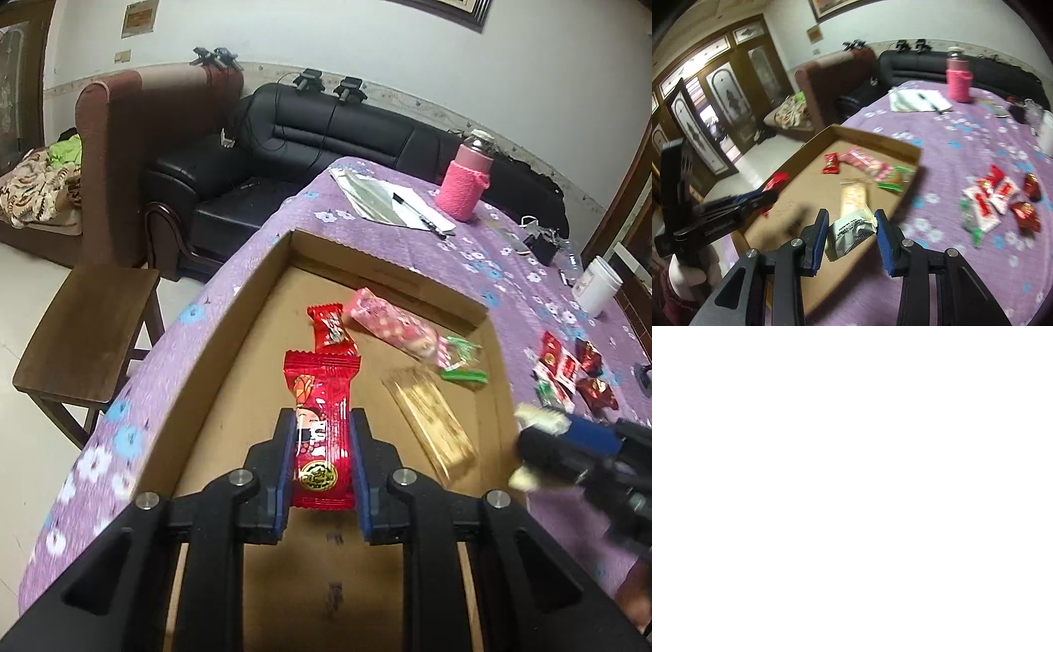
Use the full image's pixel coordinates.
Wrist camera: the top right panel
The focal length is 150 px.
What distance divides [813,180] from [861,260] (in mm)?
164

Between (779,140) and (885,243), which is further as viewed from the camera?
(779,140)

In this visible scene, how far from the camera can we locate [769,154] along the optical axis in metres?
2.098

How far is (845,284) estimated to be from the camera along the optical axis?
0.151 m

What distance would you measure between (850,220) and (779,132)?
257.9 cm

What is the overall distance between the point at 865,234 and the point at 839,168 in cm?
18.3

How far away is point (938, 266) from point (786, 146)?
2.265 m

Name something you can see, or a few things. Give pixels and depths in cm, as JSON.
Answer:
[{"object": "pen", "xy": [933, 105], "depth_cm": 37.0}, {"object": "pink knitted bottle", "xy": [959, 80], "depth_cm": 31.3}, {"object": "purple flowered tablecloth", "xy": [965, 151], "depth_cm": 23.6}]

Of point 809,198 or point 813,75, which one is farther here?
point 813,75

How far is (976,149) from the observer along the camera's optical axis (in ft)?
0.743

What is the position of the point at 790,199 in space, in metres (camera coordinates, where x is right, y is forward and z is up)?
(-0.105, 0.258, -0.046)

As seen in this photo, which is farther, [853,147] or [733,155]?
[733,155]

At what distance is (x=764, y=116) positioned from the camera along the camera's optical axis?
255.8 centimetres

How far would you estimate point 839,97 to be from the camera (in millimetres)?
1289

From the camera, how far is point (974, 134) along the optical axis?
25.4cm

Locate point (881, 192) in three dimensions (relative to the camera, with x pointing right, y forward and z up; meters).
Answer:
(0.047, 0.226, -0.029)

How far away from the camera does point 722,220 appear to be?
9.5cm

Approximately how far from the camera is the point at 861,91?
49.40 inches
